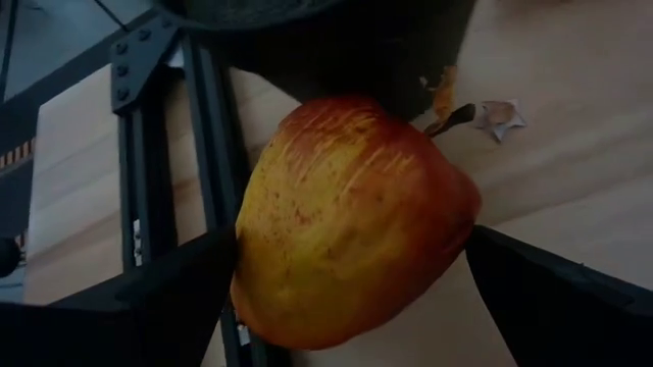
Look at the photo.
1. If I drew a straight line from the red-yellow apple at (347, 220) to the point at (310, 292), how long would it be, in centimeters? Just the number.
2.2
2. Along the viewing direction, how far away is the point at (464, 100), in centimeters? Just the number.
15.6
3. i need the depth for the point at (301, 170)
[centimeters] Just the number.
9.5
4. Judge whether the red-yellow apple at (347, 220) lies more than 13 cm away from the camera.
no
5. Estimate how far from the lens the point at (250, 149) is. [centimeters] Just the number.
19.0
